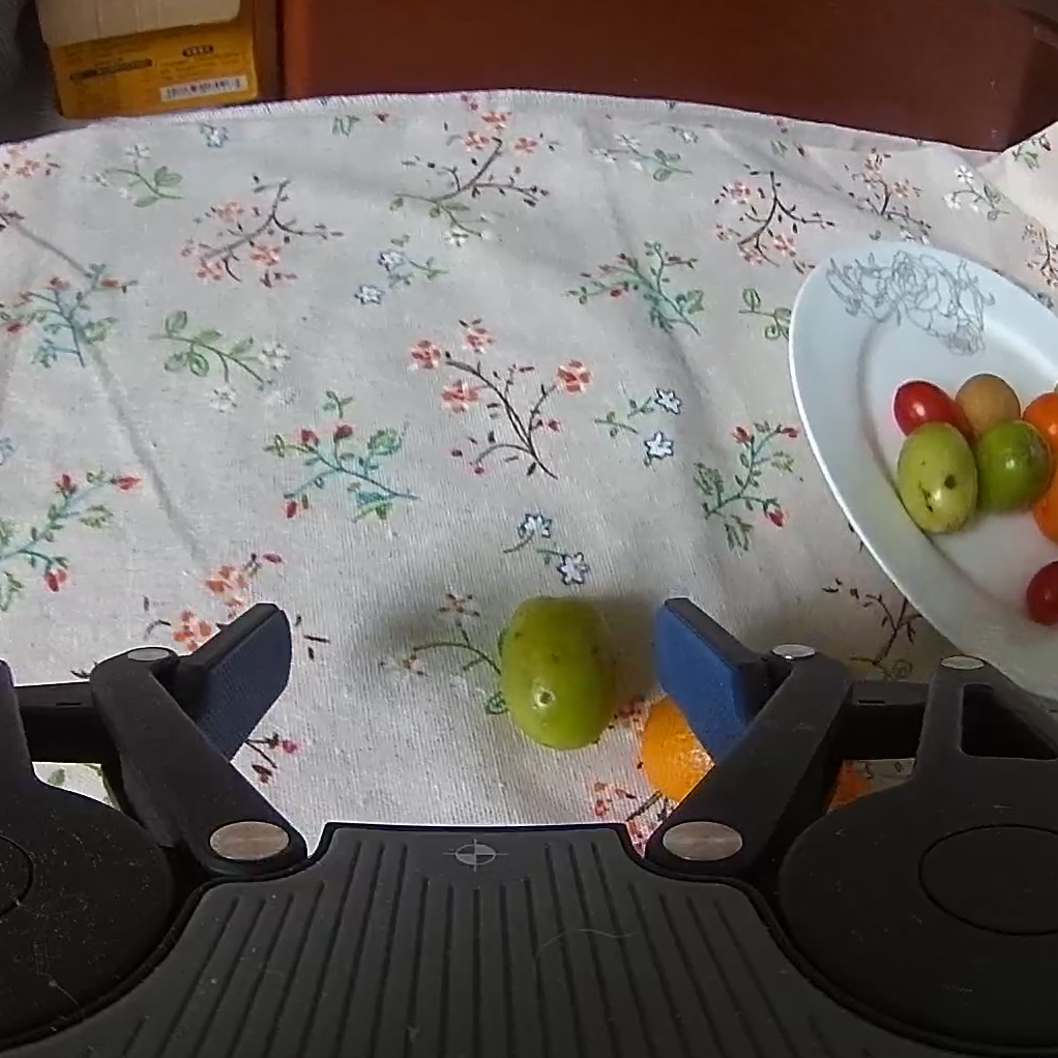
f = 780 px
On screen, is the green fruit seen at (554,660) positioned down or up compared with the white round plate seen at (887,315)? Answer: down
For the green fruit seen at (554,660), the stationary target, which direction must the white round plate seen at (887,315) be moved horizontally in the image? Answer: left
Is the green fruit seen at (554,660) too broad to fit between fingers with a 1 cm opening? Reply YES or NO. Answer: YES
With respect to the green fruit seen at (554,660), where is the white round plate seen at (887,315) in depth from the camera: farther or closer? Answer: farther
